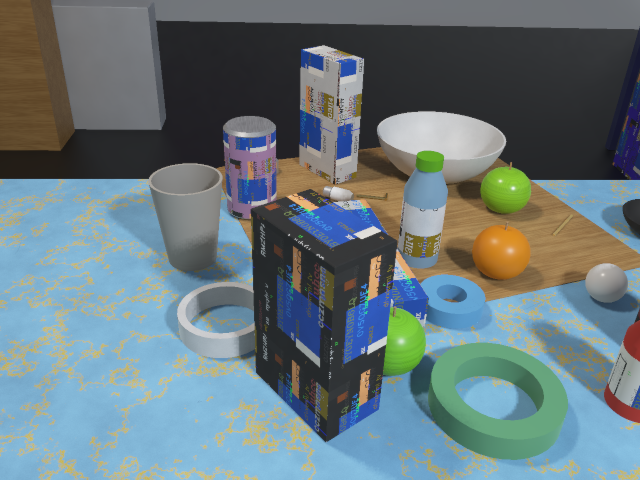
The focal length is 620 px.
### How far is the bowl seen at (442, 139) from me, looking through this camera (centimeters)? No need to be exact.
101 cm.

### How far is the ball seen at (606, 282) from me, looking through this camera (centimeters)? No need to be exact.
66 cm.

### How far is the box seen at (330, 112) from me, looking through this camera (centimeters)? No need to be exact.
87 cm.

